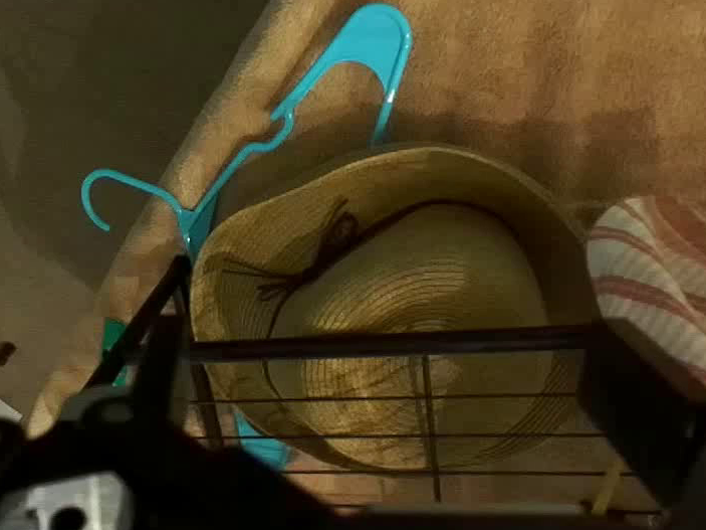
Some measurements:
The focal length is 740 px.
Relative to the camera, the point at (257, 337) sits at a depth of 56 cm.
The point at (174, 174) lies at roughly 57 cm from the camera.
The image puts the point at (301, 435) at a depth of 53 cm.
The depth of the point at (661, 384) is 14 cm.
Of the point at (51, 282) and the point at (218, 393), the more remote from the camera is the point at (51, 282).
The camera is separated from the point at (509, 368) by 47 cm.
